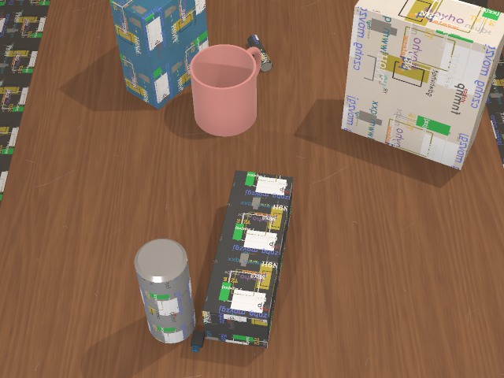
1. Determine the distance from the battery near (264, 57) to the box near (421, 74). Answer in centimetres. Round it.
around 28 cm
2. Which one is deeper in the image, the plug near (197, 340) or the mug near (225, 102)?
the mug
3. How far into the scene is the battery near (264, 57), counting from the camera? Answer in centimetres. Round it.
around 114 cm
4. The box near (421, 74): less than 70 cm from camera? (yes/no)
no
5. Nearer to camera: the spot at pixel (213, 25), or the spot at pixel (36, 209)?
the spot at pixel (36, 209)
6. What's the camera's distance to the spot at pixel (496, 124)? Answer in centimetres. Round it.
around 215 cm
